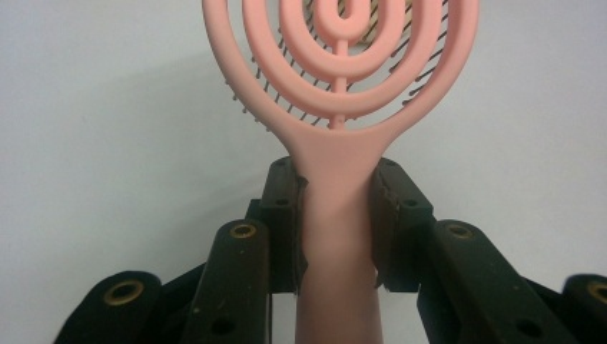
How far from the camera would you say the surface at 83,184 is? The camera is 188 millimetres from the surface at 83,184.
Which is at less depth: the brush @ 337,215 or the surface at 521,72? Looks like the brush @ 337,215.
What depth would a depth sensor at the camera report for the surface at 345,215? It's roughly 79 millimetres from the lens.
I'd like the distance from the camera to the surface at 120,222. I'd say 178 millimetres.
